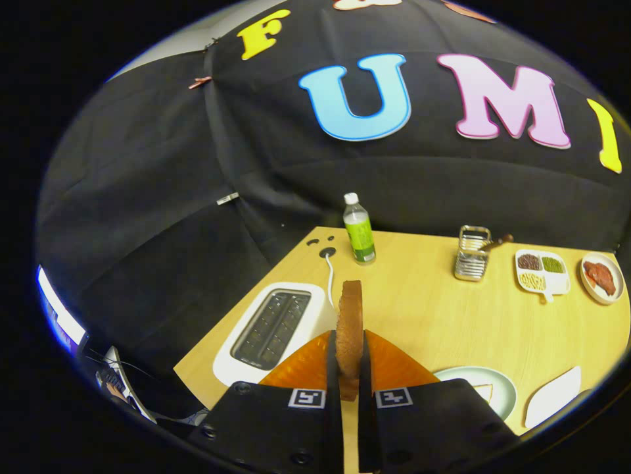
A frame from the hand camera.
[request] Find the distance between the wooden table @ (450, 316) and the camera.
[reply] 33.1 centimeters
[request] Which is nearest the camera out of point (443, 386) and point (461, 121)?
[reply] point (443, 386)
[request] Looking at this photo, what's the depth of point (472, 307)?
[reply] 32.6 centimeters
[request] which one is more distant point (512, 298) or point (365, 398)
[reply] point (512, 298)
